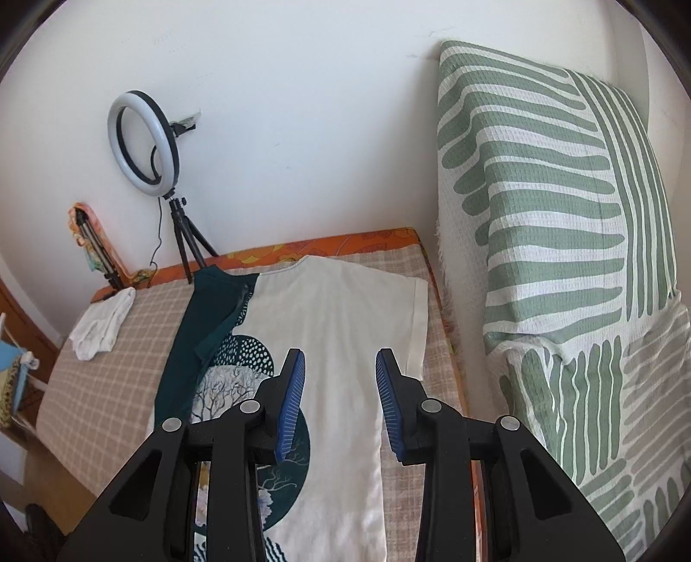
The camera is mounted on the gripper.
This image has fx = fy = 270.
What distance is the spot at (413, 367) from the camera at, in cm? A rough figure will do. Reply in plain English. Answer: Its depth is about 34 centimeters.
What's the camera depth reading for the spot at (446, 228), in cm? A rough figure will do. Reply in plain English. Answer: Around 43 centimeters.
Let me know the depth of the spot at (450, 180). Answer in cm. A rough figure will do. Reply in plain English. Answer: Close to 39 centimeters.
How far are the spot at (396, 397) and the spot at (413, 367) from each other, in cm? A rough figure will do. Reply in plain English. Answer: About 27 centimeters, straight-line.
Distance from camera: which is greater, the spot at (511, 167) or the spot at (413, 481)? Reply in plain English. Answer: The spot at (511, 167) is the more distant one.
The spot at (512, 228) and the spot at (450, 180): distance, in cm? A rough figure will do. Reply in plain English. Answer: About 15 centimeters apart.
